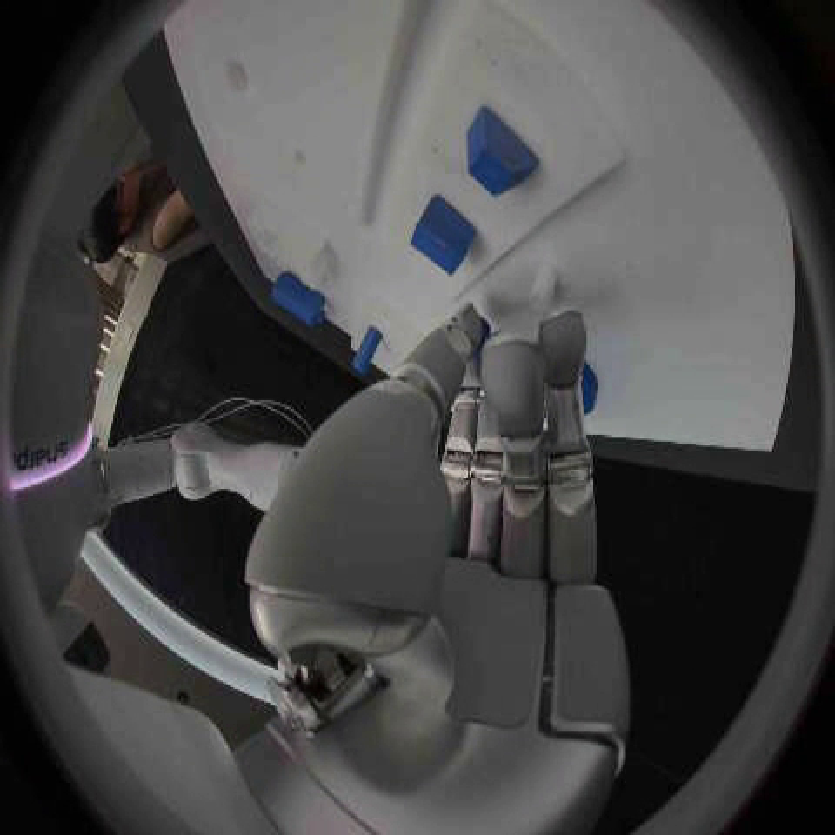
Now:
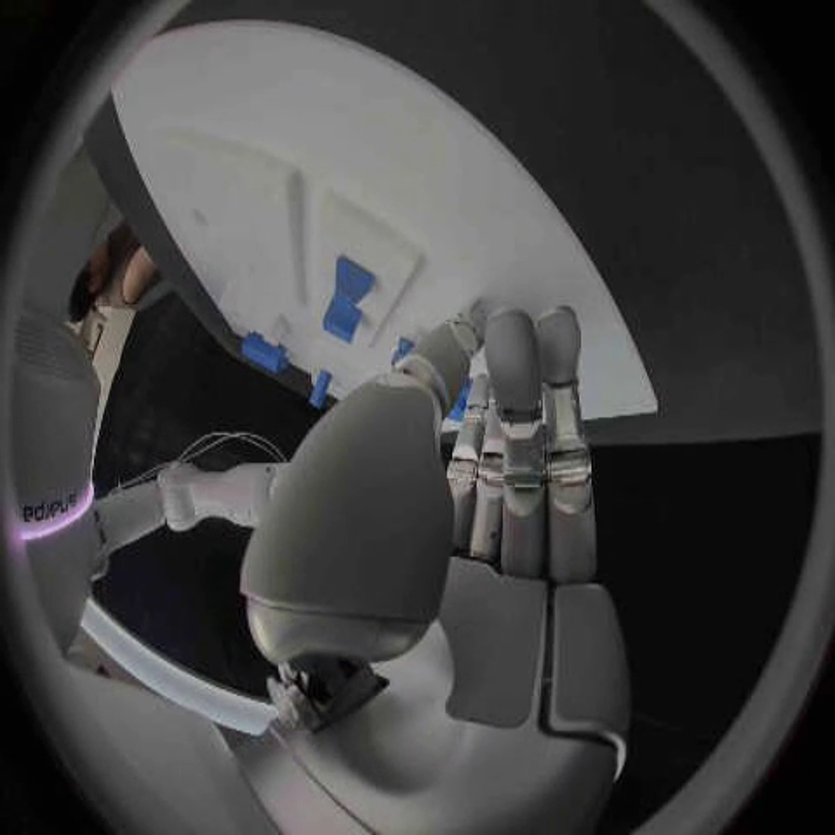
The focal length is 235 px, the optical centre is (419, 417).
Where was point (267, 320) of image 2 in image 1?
[306, 253]
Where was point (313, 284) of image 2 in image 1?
[393, 177]
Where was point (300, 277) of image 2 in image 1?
[373, 161]
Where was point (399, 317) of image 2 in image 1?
[524, 249]
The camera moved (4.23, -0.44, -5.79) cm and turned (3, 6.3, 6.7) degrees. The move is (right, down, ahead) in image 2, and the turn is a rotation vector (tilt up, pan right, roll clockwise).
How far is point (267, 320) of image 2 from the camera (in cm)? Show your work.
In image 1: (306, 253)
Lens distortion: too large to triangulate
Estimated depth ~ 21.3 cm
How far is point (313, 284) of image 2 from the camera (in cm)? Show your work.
In image 1: (393, 177)
Lens distortion: too large to triangulate
Estimated depth ~ 14.2 cm
